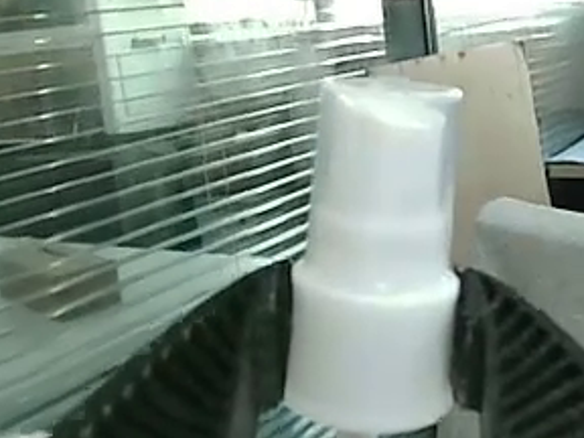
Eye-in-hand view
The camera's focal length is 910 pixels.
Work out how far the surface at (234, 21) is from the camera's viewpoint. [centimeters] About 105.2cm.
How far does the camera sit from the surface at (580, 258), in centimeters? About 49.6cm.
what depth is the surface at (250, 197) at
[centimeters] About 107.7cm.
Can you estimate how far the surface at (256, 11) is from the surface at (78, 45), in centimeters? About 25.4cm.
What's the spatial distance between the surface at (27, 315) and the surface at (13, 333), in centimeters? About 2.2cm.
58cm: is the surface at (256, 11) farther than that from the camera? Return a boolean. True
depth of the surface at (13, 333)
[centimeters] About 85.6cm.
